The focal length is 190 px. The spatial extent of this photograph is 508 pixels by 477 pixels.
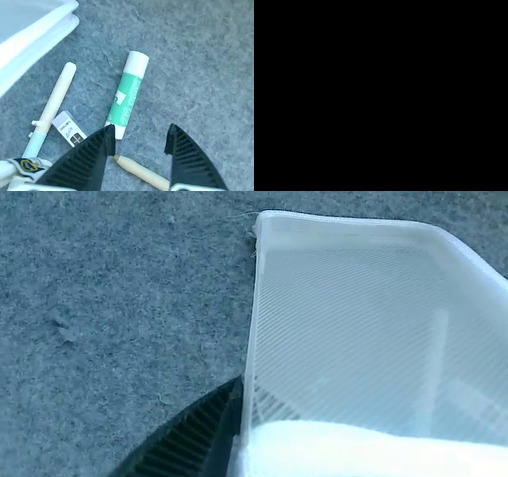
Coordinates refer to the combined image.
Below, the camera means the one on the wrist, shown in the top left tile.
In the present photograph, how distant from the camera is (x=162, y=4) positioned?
0.20m

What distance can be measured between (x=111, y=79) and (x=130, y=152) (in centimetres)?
7.6

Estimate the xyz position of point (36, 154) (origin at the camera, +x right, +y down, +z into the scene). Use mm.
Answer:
(-86, 56, 188)

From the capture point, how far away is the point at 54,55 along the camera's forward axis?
0.20m

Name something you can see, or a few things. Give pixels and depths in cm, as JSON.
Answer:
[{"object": "glue stick", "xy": [126, 97], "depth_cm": 17.8}, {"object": "wooden pencil", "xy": [143, 172], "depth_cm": 18.7}, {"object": "white pen", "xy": [51, 106], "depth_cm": 18.7}, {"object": "small white eraser", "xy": [68, 128], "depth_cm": 18.1}]

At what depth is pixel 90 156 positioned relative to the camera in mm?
98

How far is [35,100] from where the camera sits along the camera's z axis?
0.20 meters

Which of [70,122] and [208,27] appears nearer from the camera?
[70,122]

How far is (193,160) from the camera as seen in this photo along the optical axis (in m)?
0.09

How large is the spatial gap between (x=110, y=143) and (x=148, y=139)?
83mm

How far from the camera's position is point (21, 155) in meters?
0.19

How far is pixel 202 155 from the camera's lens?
0.318 ft

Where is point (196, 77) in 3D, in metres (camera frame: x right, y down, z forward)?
(0.071, -0.019, 0.199)

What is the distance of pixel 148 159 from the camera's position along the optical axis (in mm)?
195

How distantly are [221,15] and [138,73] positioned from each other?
0.11 m

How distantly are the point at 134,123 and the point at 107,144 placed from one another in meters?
0.08
